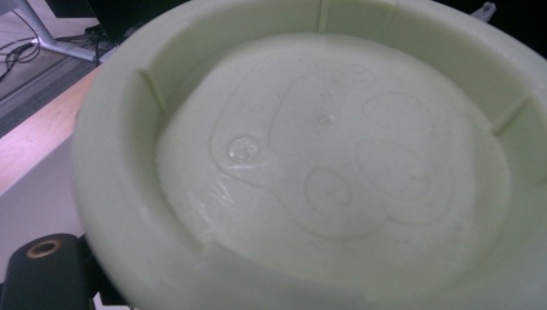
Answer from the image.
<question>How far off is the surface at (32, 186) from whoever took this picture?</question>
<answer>24.7 centimeters</answer>
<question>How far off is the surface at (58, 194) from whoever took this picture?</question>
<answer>26.9 centimeters</answer>
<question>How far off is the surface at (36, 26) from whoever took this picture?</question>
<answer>166.3 centimeters</answer>
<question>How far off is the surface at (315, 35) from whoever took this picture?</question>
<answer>17.5 centimeters</answer>
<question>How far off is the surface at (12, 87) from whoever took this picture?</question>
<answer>152.2 centimeters</answer>
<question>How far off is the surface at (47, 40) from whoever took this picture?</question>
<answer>172.6 centimeters</answer>
